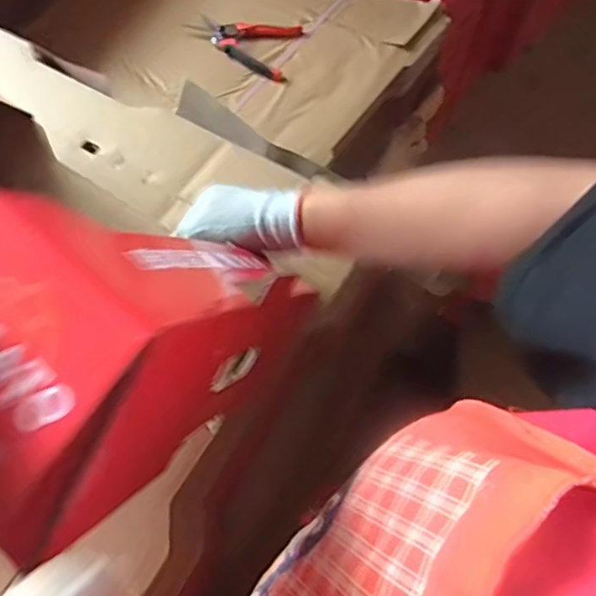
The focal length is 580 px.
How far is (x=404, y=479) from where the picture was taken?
0.800ft

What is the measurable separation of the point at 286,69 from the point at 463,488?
72.1 cm

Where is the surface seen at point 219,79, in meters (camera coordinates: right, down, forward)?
(-0.116, -0.320, 0.798)

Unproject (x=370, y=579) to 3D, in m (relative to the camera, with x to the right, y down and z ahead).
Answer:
(0.024, 0.100, 0.227)

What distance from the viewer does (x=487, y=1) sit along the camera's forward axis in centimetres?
137.6

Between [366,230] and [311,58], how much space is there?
0.511 meters

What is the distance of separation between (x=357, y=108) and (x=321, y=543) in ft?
2.110

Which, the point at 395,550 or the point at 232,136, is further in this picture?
the point at 232,136

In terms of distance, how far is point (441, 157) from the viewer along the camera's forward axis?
2.018 m

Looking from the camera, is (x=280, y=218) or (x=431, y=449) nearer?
(x=431, y=449)

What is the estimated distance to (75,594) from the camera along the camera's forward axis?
14.0cm

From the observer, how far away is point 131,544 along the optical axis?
41.3 cm

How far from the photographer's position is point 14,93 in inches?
23.56

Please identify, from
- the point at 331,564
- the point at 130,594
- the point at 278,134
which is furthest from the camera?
the point at 278,134

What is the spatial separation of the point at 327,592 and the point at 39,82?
0.599 m

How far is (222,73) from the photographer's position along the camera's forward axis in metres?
0.801

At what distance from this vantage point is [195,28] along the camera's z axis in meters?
0.833

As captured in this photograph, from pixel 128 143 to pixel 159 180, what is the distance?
0.199 ft

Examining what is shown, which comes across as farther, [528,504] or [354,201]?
[354,201]

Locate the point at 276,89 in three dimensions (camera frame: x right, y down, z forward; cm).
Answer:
(-3.3, -30.2, 79.7)

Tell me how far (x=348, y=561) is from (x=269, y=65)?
0.719 meters

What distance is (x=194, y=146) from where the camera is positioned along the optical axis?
58.7cm

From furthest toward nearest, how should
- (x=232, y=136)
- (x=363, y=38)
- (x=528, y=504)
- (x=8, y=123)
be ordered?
1. (x=363, y=38)
2. (x=232, y=136)
3. (x=8, y=123)
4. (x=528, y=504)
